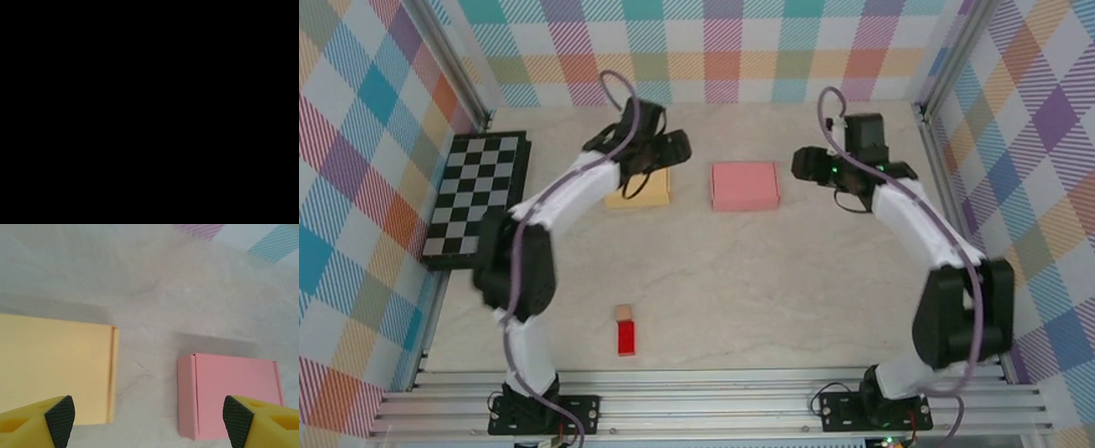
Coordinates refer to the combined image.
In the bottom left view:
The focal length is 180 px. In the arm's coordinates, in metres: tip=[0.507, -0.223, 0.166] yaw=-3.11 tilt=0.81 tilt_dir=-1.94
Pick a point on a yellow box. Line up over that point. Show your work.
Yellow box: pixel (52, 369)
Going straight down, the gripper lands at: (108, 396)
Gap right in the image ≈ -0.055 m
Gap up in the image ≈ 0.026 m
Image right, in the arm's axes = (cos(yaw), sin(yaw)) = (cos(-3.11), sin(-3.11)) = (-1.000, -0.032)
Image up, in the arm's axes = (-sin(yaw), cos(yaw)) = (0.032, -1.000)
Move = gap right · image right + gap up · image up = -0.055 · (-1.000, -0.032) + 0.026 · (0.032, -1.000) = (0.056, -0.024) m
New position = tip + move = (0.507, -0.223) + (0.056, -0.024) = (0.563, -0.247) m
Length of the move = √(0.056² + (-0.024)²) = 0.061 m
Lined up to begin with (within 0.02 m)? 0.061 ≥ 0.02, so no
